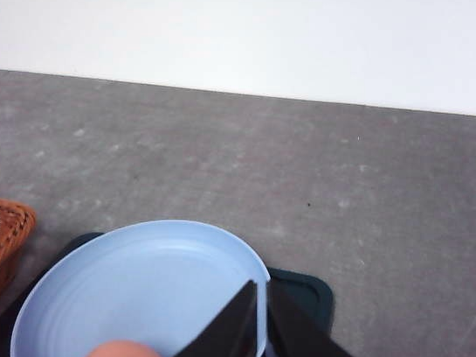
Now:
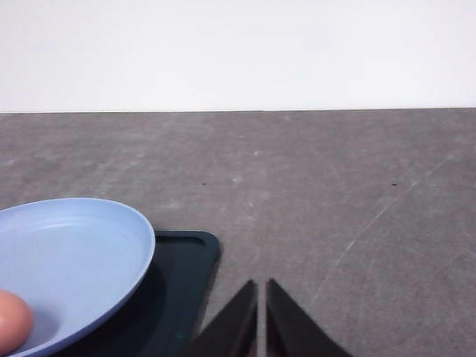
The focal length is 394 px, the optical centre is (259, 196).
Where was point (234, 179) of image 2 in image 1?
[340, 203]
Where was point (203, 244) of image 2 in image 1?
[316, 295]
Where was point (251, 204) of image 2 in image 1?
[361, 241]
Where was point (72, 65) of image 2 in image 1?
[173, 38]
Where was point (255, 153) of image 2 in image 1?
[361, 168]
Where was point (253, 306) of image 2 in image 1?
on the gripper
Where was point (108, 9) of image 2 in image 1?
out of view
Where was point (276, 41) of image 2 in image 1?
[396, 32]
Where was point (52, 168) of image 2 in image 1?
[156, 162]
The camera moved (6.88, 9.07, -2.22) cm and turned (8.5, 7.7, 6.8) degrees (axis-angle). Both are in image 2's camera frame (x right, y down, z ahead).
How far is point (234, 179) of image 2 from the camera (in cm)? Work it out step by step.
Same point in image 1: (340, 203)
Lens distortion: small
Without the rotation = (340, 203) rotated by (-8.5, -7.7, -6.8) degrees = (290, 255)
Shift in y = 255 - 179 = 76 px
Pixels from centre = 255 - 196 = 59 px
Depth = (focal length * move down - pixels from centre * move ahead) / shift = (394 * 9.07 - 59 * (-2.22)) / 76 = (3573.58 - (-130.98)) / 76 = 3704.56 / 76 = 48.7 cm
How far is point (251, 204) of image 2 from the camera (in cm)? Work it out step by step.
Same point in image 1: (361, 241)
Lens distortion: small
Without the rotation = (361, 241) rotated by (-8.5, -7.7, -6.8) degrees = (316, 290)
Shift in y = 290 - 204 = 86 px
Pixels from centre = 290 - 196 = 94 px
Depth = (focal length * move down - pixels from centre * move ahead) / shift = (394 * 9.07 - 94 * (-2.22)) / 86 = (3573.58 - (-208.68)) / 86 = 3782.26 / 86 = 44.0 cm
